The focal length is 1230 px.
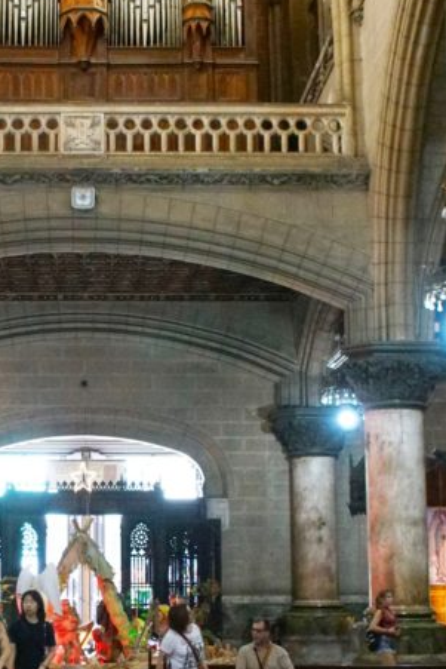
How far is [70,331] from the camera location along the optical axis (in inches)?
809

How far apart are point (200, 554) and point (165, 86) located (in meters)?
7.61

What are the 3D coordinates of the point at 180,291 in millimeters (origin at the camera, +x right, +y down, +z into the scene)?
(-698, -684, 19813)

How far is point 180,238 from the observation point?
14.9m

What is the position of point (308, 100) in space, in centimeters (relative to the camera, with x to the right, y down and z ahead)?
(135, -373, 2012)

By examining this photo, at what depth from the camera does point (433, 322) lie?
49.0 ft

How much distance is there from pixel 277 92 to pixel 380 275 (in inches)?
314

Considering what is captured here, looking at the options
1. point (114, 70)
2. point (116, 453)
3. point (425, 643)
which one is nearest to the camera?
point (425, 643)

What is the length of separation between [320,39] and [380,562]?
31.0ft

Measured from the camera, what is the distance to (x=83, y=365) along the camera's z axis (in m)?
20.8

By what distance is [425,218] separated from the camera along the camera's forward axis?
49.9ft

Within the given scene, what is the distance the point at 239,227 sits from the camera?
48.8 ft

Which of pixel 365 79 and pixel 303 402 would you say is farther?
pixel 303 402

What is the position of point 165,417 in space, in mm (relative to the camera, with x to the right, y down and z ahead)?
(-981, 1410, 20762)

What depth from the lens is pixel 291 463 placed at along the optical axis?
20233 millimetres

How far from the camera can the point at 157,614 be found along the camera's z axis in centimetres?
1674

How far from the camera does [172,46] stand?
18.5 meters

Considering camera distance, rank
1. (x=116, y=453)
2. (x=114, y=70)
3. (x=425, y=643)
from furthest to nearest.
(x=116, y=453) > (x=114, y=70) > (x=425, y=643)

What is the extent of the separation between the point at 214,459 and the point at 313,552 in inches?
92.5

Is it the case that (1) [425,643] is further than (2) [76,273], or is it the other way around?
(2) [76,273]

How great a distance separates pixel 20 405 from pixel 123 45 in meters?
6.16

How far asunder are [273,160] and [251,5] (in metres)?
4.97

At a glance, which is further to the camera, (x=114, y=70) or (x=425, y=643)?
(x=114, y=70)
